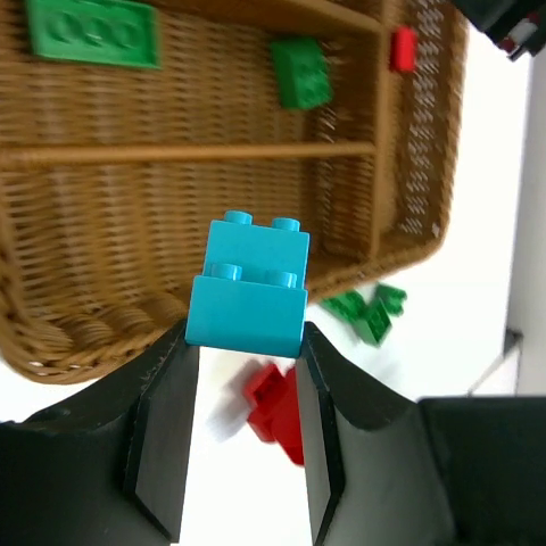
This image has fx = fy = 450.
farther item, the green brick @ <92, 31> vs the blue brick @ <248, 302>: green brick
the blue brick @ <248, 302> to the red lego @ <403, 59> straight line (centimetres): 32.8
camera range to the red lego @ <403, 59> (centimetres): 36.8
